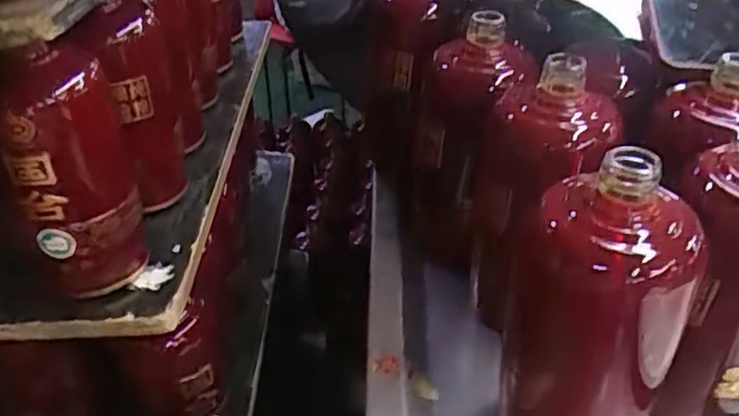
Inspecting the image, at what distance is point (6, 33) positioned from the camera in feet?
1.038

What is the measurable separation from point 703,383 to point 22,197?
16.51 inches

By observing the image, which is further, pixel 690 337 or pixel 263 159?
pixel 263 159

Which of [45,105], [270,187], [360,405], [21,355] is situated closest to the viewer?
[45,105]

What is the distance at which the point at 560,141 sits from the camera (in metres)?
0.395

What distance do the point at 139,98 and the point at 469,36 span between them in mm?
246

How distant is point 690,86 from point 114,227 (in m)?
0.397

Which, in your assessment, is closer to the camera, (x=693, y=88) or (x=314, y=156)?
(x=693, y=88)

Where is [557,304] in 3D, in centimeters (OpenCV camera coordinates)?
(9.4, 4.8, 33.4)

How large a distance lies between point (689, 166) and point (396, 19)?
0.333m

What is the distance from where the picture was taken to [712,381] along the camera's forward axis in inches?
14.91

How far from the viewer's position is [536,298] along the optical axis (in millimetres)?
357

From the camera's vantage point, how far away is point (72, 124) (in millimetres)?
409

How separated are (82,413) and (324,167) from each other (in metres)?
0.950

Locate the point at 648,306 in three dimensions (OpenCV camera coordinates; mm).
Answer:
(128, 45, 309)

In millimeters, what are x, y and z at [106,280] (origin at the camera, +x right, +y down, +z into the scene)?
(-186, 51, 461)

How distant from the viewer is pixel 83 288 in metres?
0.457

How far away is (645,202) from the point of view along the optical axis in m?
0.297

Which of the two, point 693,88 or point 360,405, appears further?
point 360,405

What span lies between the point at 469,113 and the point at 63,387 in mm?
412

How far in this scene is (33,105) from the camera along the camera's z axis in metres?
0.375

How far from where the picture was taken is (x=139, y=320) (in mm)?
445

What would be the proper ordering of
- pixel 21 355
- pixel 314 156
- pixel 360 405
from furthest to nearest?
pixel 314 156
pixel 360 405
pixel 21 355
